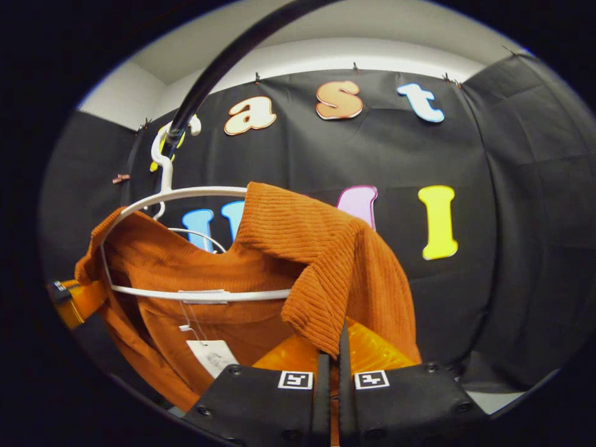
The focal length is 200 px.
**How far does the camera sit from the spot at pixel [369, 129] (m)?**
0.654

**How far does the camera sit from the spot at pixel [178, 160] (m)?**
0.760

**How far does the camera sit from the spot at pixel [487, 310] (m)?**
0.521

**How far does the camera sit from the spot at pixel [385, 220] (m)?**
0.628

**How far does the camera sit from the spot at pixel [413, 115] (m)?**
0.626

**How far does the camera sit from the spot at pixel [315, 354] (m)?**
0.085

